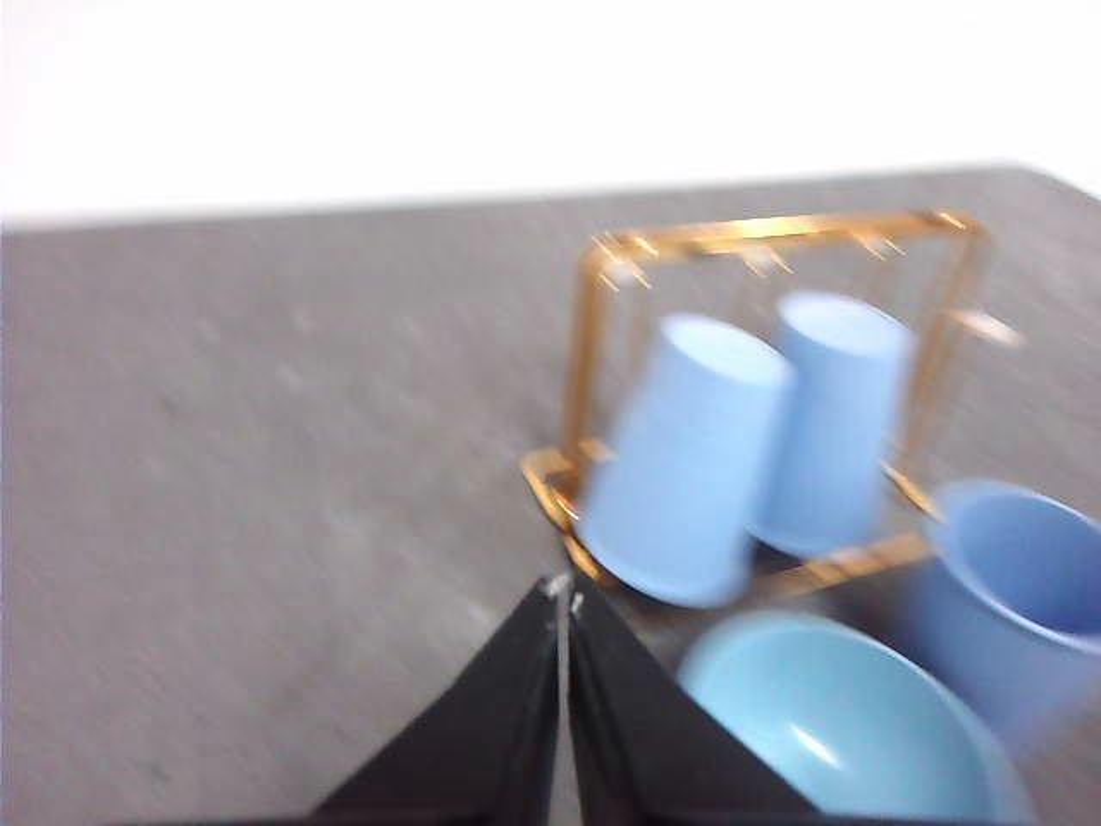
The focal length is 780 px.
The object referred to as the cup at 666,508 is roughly 12.9 centimeters long.
